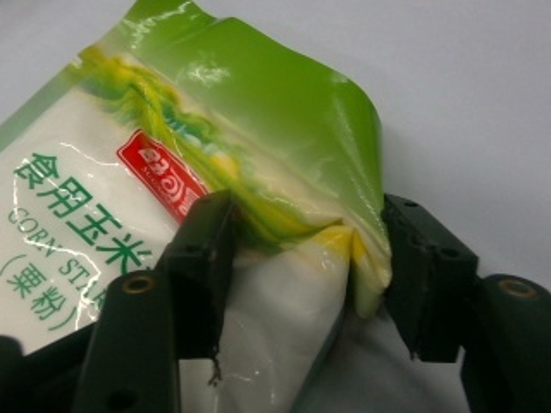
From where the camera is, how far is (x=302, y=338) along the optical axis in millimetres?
82

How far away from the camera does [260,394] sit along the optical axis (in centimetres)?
7.8

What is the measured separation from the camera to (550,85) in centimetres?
14.0

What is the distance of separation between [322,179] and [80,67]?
90 millimetres

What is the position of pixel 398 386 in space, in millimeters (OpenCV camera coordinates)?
(34, 50, 103)

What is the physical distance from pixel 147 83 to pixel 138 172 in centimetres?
3.0

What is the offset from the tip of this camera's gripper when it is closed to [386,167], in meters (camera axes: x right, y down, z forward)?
(0.032, -0.022, 0.018)

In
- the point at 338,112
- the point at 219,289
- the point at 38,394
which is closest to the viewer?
the point at 38,394

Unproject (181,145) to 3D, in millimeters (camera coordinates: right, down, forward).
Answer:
(-25, -16, 100)

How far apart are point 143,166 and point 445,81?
4.59 inches

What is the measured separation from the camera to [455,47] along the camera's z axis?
0.500 feet

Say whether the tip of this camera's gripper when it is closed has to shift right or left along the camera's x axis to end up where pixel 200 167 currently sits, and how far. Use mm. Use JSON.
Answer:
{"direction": "left", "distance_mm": 26}

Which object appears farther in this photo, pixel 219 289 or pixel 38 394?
pixel 219 289

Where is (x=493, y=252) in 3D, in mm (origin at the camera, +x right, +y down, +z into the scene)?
(66, 14, 114)

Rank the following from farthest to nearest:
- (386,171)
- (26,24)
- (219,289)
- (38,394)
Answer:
1. (26,24)
2. (386,171)
3. (219,289)
4. (38,394)

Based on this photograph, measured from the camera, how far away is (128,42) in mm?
123

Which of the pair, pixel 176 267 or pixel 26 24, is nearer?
pixel 176 267

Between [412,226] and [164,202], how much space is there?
0.060 metres

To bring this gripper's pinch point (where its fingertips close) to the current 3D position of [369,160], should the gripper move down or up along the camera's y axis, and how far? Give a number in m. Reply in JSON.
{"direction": "up", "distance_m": 0.020}

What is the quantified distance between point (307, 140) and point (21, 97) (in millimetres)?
140

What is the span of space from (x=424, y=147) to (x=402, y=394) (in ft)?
0.264

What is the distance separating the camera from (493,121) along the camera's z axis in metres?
0.135

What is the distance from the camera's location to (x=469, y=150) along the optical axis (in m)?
0.130

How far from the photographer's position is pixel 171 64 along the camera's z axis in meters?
0.116

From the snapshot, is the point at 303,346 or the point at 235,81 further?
the point at 235,81

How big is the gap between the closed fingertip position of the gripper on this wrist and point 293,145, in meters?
0.029

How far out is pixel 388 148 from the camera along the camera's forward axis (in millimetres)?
134
